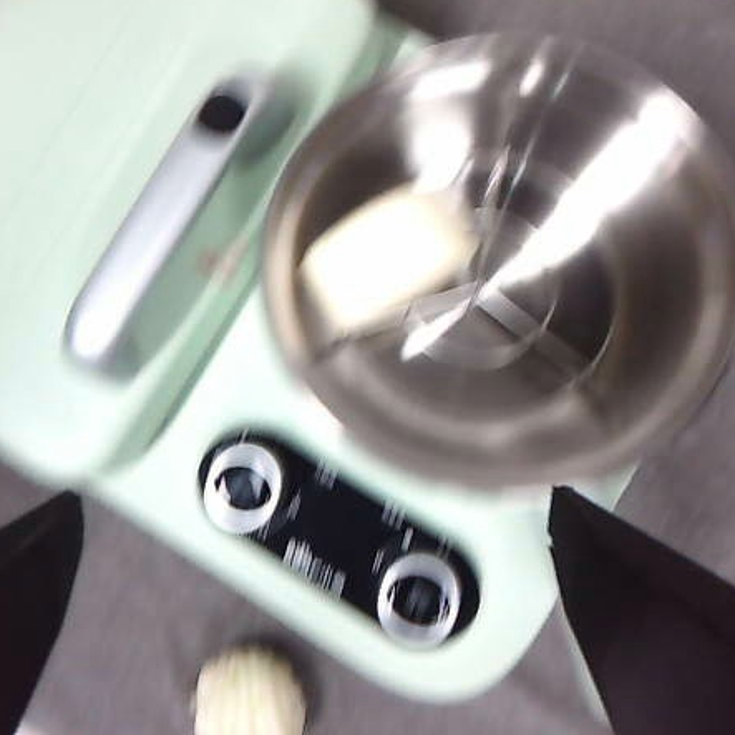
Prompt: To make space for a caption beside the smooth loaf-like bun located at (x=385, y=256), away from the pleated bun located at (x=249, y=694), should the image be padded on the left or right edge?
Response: right

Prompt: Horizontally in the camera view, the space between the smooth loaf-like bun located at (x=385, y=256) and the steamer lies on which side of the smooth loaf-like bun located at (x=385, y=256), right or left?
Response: right

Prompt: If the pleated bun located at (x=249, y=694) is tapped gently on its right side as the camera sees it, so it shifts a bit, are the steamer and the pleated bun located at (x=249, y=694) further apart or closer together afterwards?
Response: further apart

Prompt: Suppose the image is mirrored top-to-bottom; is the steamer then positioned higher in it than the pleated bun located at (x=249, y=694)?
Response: no

